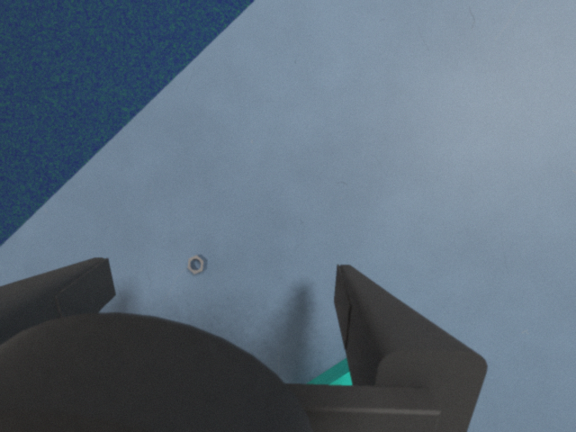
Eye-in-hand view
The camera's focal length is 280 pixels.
Is pixel column 28, row 26 or is the nut @ column 193, row 264 the farther one from the camera?
pixel column 28, row 26
Say the depth of pixel column 414, row 226. I need it in centimetres.
13.9
Calculate the distance from pixel column 382, row 233 to the nut @ column 193, row 264. I need it in centimetres.
10.9
As seen in the photo, which lies farther from the camera: pixel column 49, row 237 or pixel column 522, row 238?
pixel column 49, row 237
How far into the scene is pixel column 382, row 233, counting from the camera? I need it in centimetres.
14.2
camera to pixel column 353, row 183 distance pls
I need it in centimetres.
14.6
Estimate the distance from the camera to pixel column 76, row 248. I need it in centimetres.
18.4
What's the spatial distance between pixel column 49, row 237 and pixel column 522, row 238? I need it in centimetres.
27.9
